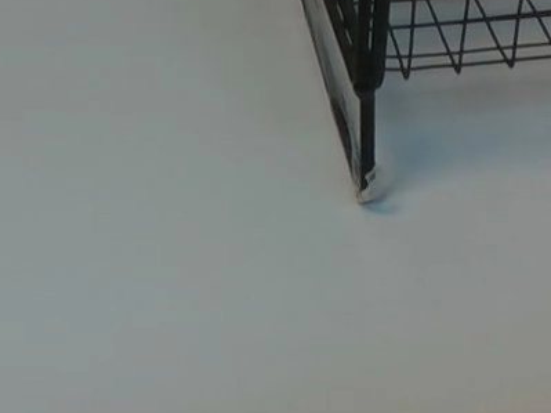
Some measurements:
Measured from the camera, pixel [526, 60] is 401 mm away.
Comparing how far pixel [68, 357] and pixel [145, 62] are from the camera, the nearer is pixel [68, 357].
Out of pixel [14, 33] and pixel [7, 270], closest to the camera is pixel [7, 270].
